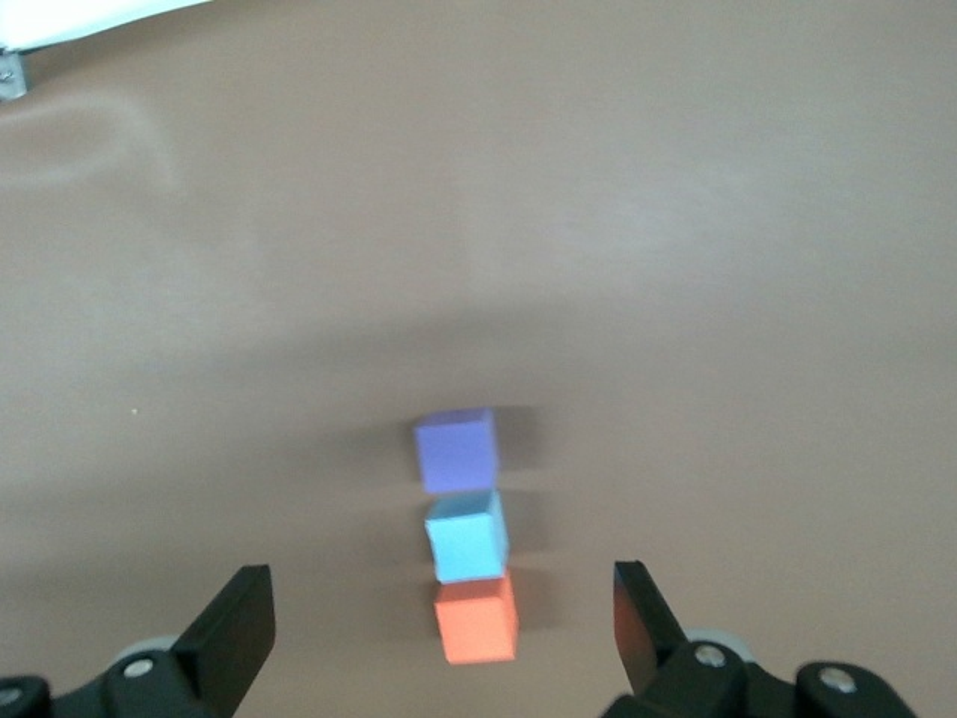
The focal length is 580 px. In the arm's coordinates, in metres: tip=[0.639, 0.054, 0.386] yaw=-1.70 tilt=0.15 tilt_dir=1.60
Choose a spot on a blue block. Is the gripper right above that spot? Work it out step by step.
Blue block: pixel (464, 522)
Where the gripper would land: (526, 367)
Offset right in the picture ≈ -0.052 m
Offset up in the picture ≈ -0.132 m
Picture right, in the arm's axes = (cos(yaw), sin(yaw)) = (cos(-1.70), sin(-1.70)) = (-0.129, -0.992)
Picture up, in the arm's axes = (-sin(yaw), cos(yaw)) = (0.992, -0.129)
Move = offset right × picture right + offset up × picture up = -0.052 × (-0.129, -0.992) + (-0.132) × (0.992, -0.129) = (-0.124, 0.069) m
Goal = tip + move = (0.639, 0.054) + (-0.124, 0.069) = (0.515, 0.123) m
Length of the move = √((-0.124)² + 0.069²) = 0.142 m
Lined up (within 0.02 m)? 0.142 ≥ 0.02, so no
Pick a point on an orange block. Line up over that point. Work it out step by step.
Orange block: pixel (476, 614)
Where the gripper would land: (526, 367)
Offset right in the picture ≈ -0.043 m
Offset up in the picture ≈ -0.219 m
Picture right, in the arm's axes = (cos(yaw), sin(yaw)) = (cos(-1.70), sin(-1.70)) = (-0.129, -0.992)
Picture up, in the arm's axes = (-sin(yaw), cos(yaw)) = (0.992, -0.129)
Move = offset right × picture right + offset up × picture up = -0.043 × (-0.129, -0.992) + (-0.219) × (0.992, -0.129) = (-0.212, 0.071) m
Goal = tip + move = (0.639, 0.054) + (-0.212, 0.071) = (0.427, 0.125) m
Length of the move = √((-0.212)² + 0.071²) = 0.224 m
Lined up before moving (within 0.02 m)? 0.224 ≥ 0.02, so no
